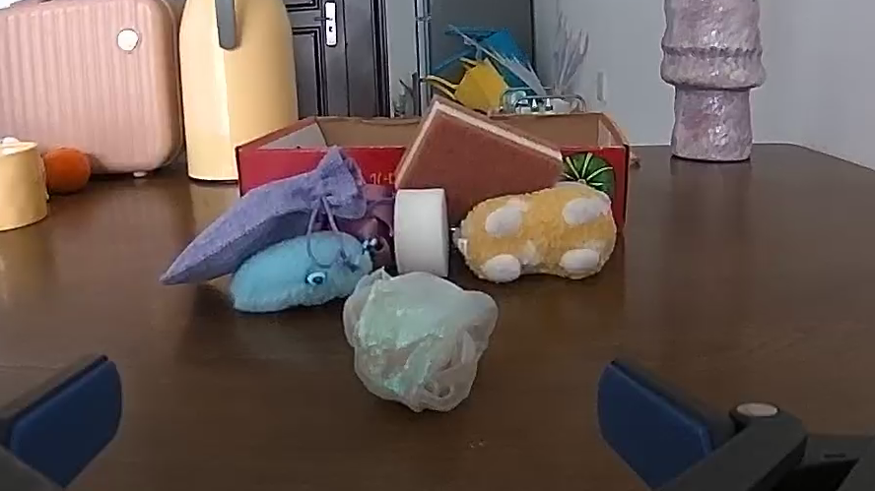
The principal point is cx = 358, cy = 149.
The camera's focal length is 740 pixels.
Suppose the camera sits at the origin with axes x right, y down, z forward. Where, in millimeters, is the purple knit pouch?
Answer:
(-56, 22, 434)
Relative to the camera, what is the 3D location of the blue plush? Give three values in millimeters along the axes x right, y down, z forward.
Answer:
(-42, 53, 426)
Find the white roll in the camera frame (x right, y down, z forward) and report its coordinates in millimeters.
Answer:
(37, 27, 462)
